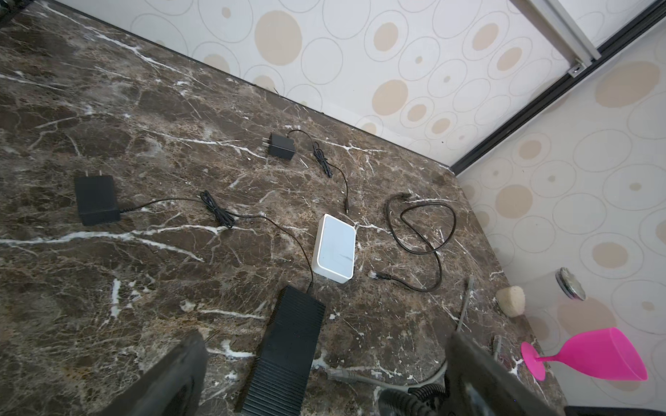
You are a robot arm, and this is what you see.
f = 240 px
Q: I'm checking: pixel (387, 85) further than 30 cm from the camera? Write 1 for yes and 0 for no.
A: 1
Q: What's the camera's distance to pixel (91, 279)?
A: Approximately 25.4 cm
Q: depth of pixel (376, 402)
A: Approximately 34.7 cm
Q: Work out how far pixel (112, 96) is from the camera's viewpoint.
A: Approximately 37.4 cm
